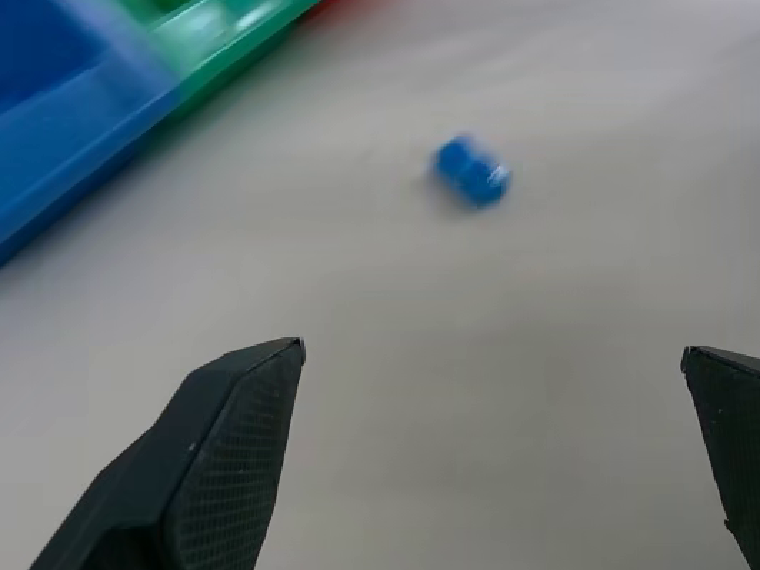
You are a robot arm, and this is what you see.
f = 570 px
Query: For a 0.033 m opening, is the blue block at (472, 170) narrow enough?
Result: Yes
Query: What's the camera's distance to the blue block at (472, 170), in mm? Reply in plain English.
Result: The blue block at (472, 170) sits 211 mm from the camera.
